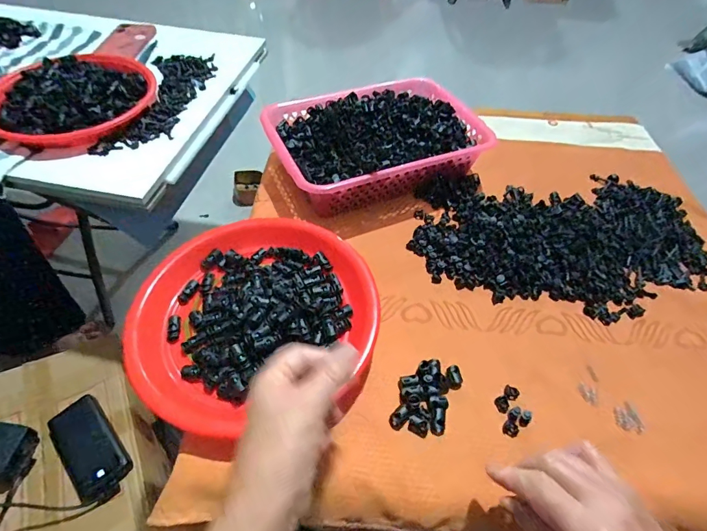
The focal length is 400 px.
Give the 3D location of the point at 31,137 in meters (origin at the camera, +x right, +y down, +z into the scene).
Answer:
(-0.478, -0.189, 0.597)

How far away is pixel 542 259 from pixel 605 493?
294 mm

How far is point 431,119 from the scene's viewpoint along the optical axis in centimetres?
62.2

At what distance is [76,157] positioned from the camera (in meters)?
0.60

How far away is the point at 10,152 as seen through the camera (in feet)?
1.93

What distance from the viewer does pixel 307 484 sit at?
250 mm

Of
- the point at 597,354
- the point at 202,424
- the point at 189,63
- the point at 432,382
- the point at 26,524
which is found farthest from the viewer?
the point at 189,63

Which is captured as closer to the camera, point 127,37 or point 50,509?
point 50,509

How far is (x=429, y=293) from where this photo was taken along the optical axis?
499mm

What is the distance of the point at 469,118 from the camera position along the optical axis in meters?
0.62

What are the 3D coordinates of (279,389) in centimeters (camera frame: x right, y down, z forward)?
(-5.1, 8.6, 27.8)

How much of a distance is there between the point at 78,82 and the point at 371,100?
470mm

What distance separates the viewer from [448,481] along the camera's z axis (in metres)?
0.37

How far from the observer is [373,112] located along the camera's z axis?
0.63m

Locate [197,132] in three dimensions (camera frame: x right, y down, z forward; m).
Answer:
(-0.255, -0.217, 0.658)

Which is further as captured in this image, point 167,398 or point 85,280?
point 85,280

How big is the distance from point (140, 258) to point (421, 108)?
2.797ft

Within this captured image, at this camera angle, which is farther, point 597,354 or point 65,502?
point 65,502

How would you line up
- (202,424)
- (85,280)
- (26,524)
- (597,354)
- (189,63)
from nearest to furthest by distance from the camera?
(202,424), (597,354), (26,524), (189,63), (85,280)

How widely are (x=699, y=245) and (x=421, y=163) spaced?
41.1 cm

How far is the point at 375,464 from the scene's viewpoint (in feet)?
1.23

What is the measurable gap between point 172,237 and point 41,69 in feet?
1.81

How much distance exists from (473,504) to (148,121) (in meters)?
0.68
